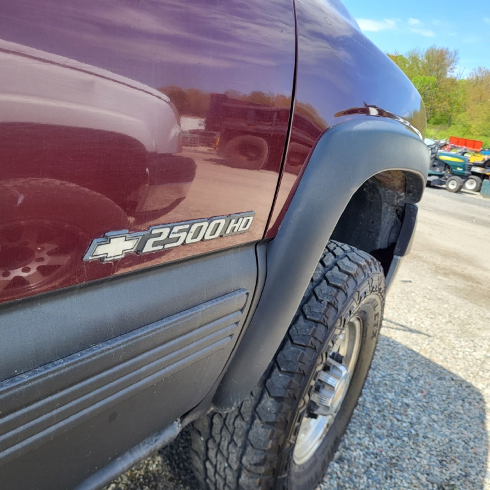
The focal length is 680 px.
Of the black fender flare and the chrome wheel rim seen at (329, 392), which lies nearer to the camera?
black fender flare
From the 2500hd badge seen at (167, 236), how far is the chrome wheel rim seen at (329, 392) (feet)? No need to be exact.
2
